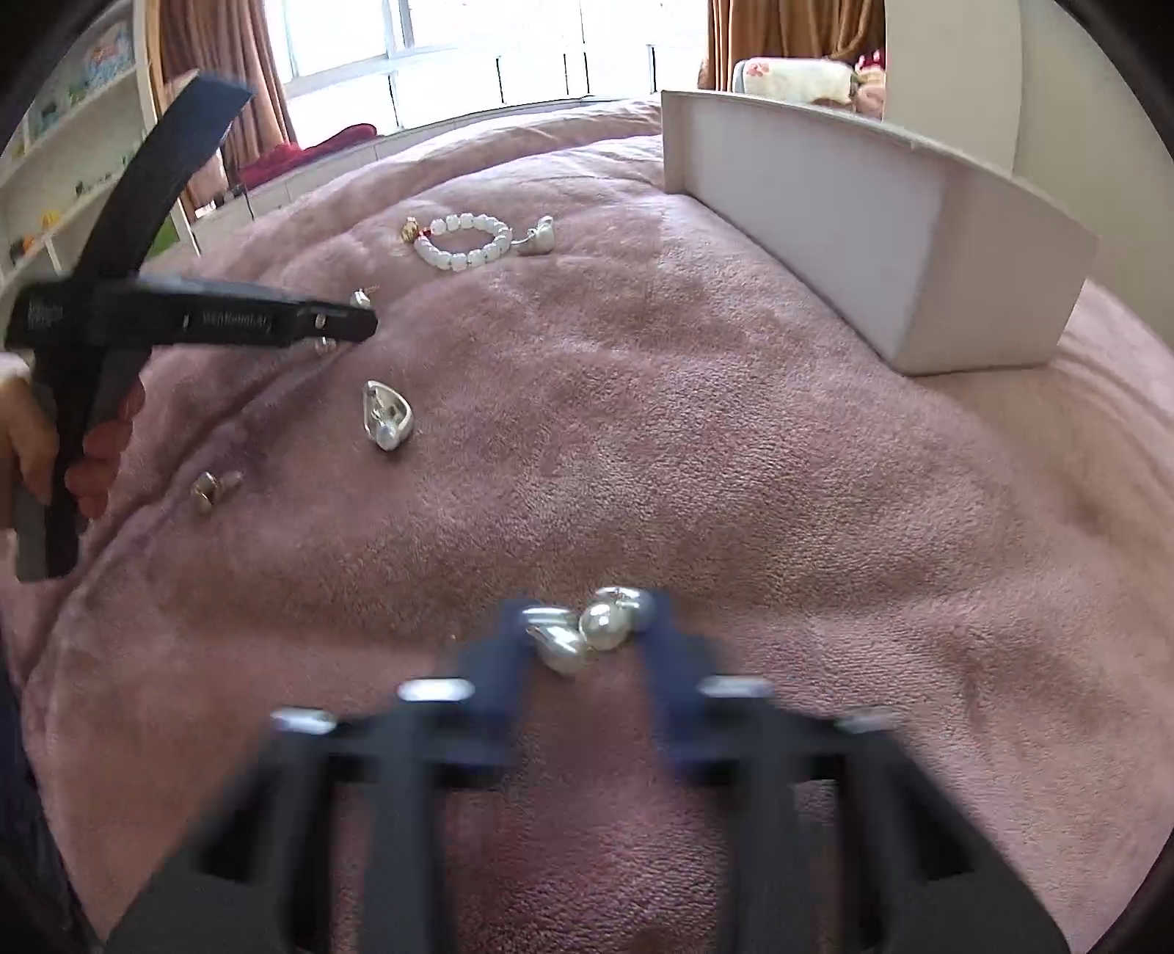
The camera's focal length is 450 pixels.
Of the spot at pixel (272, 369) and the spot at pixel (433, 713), the spot at pixel (272, 369) is lower.
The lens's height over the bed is eleven centimetres.
